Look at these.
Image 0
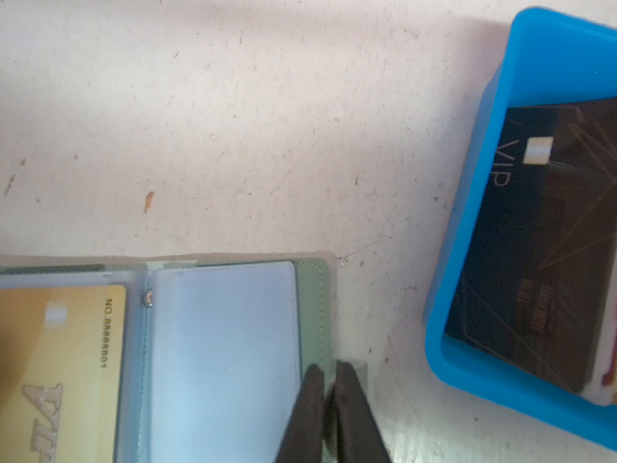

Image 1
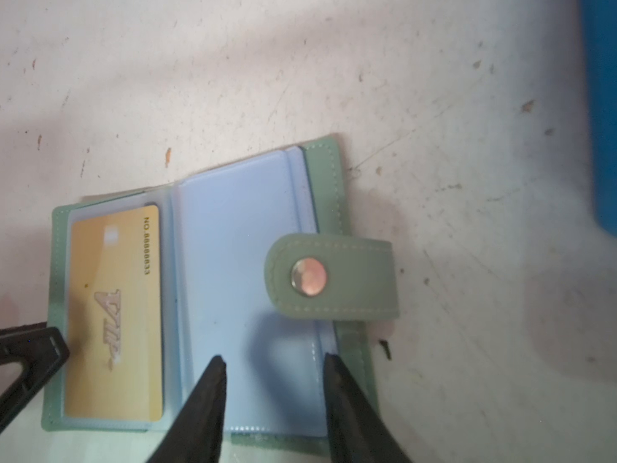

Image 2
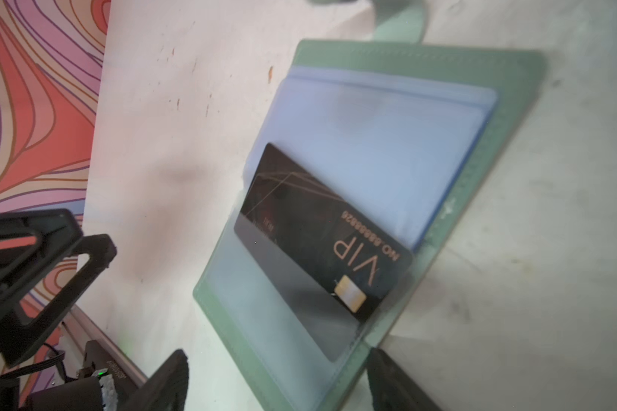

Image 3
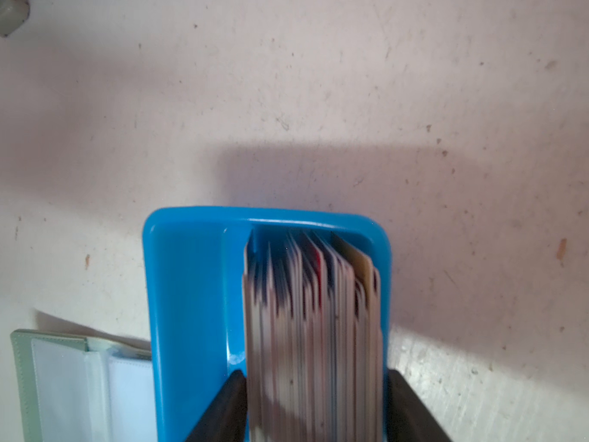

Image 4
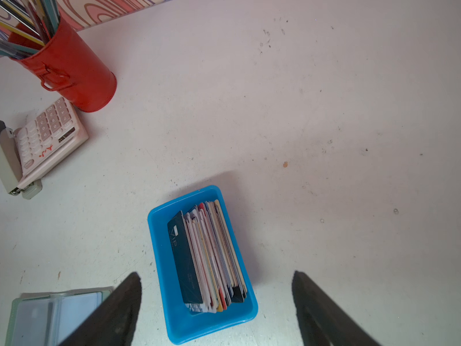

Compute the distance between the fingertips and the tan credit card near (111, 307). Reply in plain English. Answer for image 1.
Approximately 84 mm.
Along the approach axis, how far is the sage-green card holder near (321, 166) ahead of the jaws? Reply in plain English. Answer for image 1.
The sage-green card holder near (321, 166) is 41 mm ahead.
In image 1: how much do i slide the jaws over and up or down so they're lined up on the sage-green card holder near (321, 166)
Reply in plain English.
Shift it 20 mm right and 52 mm up.
